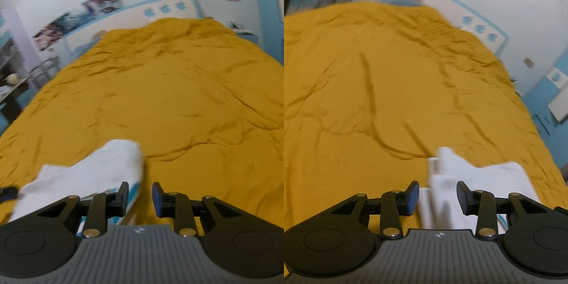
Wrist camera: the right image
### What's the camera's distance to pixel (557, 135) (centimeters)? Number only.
134.6

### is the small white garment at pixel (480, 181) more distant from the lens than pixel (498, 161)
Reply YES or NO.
NO.

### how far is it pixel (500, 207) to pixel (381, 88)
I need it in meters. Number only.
0.314

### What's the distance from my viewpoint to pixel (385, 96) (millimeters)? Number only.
314

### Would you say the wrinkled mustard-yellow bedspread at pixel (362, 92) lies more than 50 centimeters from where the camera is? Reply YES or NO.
NO.

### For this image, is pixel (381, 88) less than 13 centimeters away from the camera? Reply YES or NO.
NO.

